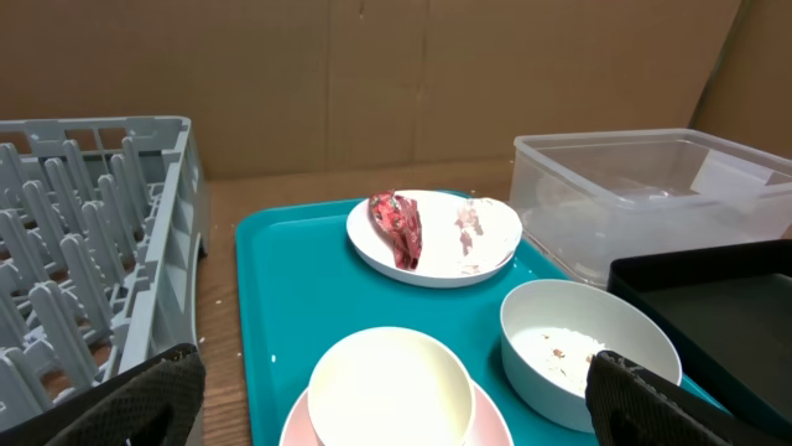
fingertips to the bowl near column 548, row 304 along approach axis (centimetres) = 20.3
the plate near column 488, row 416 distance along gripper axis (centimetres) = 8.4
L/R of the plate near column 488, row 416 w.r.t. gripper = right
required lateral move for the bowl near column 548, row 304 = right
vertical end effector jog to the plate near column 488, row 416 in wrist frame (centimetres; use signs: + is up) = -12.5
